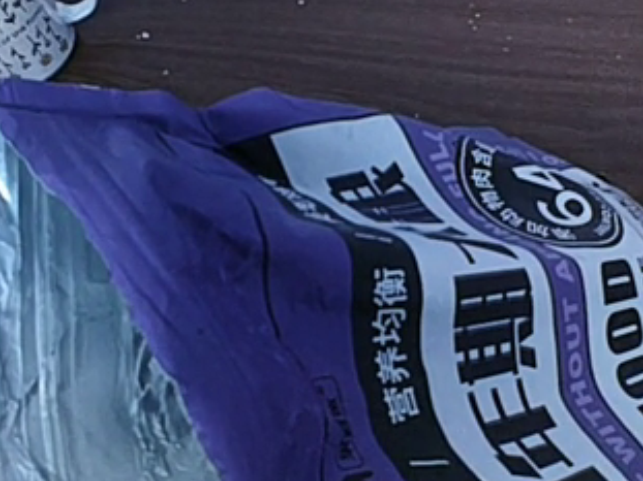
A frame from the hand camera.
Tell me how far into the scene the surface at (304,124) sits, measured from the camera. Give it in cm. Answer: 18.2 cm.
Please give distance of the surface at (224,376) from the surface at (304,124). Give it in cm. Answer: 9.3 cm.
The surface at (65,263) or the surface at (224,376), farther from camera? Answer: The surface at (65,263).
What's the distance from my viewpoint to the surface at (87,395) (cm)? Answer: 15.0 cm.
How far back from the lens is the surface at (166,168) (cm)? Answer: 13.5 cm.
